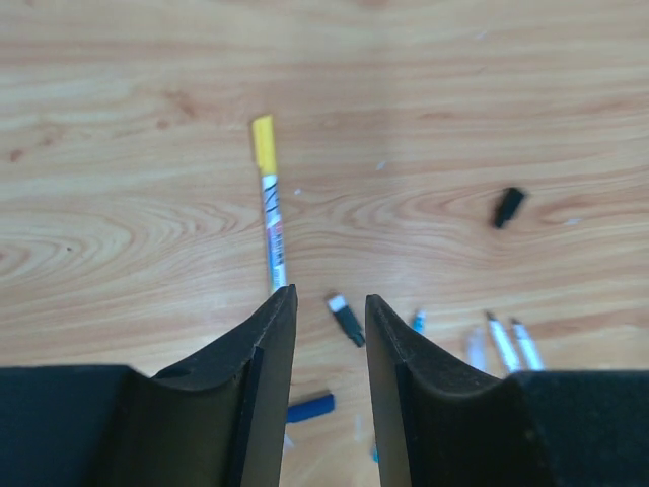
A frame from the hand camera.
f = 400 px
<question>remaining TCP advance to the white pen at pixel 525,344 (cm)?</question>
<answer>6.3 cm</answer>
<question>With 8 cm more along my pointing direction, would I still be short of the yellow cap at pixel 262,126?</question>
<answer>yep</answer>
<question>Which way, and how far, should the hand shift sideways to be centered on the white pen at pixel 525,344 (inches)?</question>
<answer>right 6.0 in</answer>
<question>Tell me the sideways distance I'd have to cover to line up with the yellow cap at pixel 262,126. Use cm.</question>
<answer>left 5.0 cm</answer>
